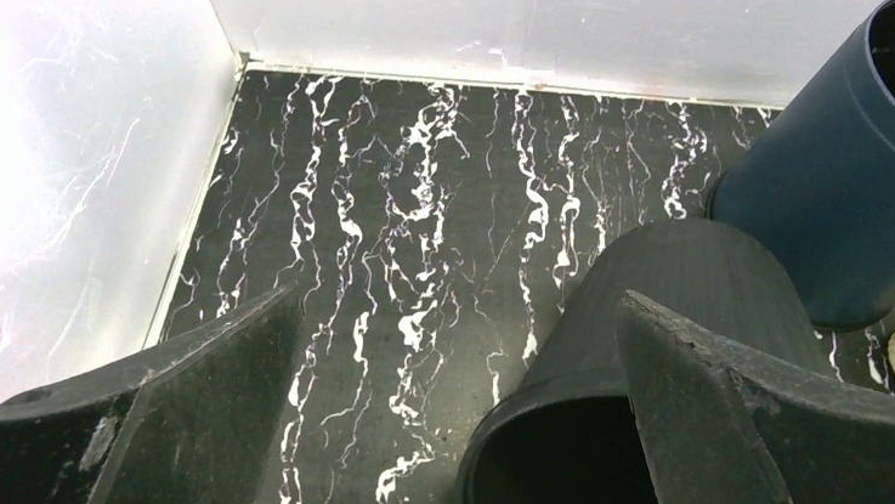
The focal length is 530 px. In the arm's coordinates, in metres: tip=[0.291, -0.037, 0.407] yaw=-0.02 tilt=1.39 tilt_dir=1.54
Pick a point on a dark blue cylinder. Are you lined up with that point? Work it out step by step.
Dark blue cylinder: at (854, 190)
Where the gripper would land, going straight down: (433, 456)
Offset right in the picture ≈ 0.340 m
Offset up in the picture ≈ 0.188 m
Picture right, in the arm's axes = (cos(yaw), sin(yaw)) = (cos(-0.02), sin(-0.02)) = (1.000, -0.020)
Picture up, in the arm's axes = (-sin(yaw), cos(yaw)) = (0.020, 1.000)
Move = offset right * picture right + offset up * picture up = 0.340 * (1.000, -0.020) + 0.188 * (0.020, 1.000) = (0.344, 0.181) m
Goal = tip + move = (0.291, -0.037) + (0.344, 0.181) = (0.635, 0.144) m
Length of the move = sqrt(0.344^2 + 0.181^2) = 0.389 m
Lined up (within 0.02 m)? 0.389 >= 0.02, so no
